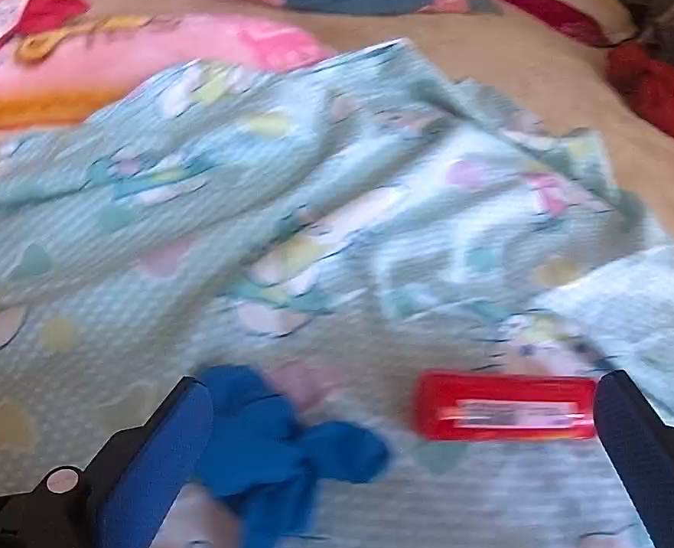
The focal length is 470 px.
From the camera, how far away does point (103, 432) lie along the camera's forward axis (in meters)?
0.18

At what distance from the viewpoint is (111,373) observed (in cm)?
19.7

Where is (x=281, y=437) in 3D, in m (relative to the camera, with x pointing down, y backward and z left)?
(0.063, -0.174, 0.022)

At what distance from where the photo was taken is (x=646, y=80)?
1.967 feet

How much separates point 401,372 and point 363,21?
62.8 centimetres

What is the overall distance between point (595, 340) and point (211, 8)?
674 mm

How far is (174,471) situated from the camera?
94 mm

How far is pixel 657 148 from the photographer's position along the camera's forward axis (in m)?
0.53

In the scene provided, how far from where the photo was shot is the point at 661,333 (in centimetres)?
26.1

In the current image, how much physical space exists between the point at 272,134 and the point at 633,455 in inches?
11.26

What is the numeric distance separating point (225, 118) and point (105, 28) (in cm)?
16.7

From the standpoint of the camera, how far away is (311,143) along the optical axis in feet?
1.05

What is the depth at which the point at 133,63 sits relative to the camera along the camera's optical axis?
32.6cm

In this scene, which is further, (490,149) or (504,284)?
(490,149)

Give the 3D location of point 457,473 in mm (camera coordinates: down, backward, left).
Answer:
(89, -190, -51)

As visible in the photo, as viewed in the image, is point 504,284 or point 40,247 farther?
point 504,284

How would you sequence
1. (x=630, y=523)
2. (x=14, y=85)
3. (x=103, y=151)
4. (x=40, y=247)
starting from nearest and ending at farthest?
(x=630, y=523) < (x=40, y=247) < (x=103, y=151) < (x=14, y=85)

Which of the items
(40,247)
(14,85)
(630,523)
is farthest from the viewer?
(14,85)

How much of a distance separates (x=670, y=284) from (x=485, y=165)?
0.17 metres

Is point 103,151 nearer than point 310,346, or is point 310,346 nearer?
point 310,346

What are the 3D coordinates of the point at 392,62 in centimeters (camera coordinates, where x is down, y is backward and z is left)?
(-20.3, -41.9, -5.0)

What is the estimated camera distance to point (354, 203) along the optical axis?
26.8cm
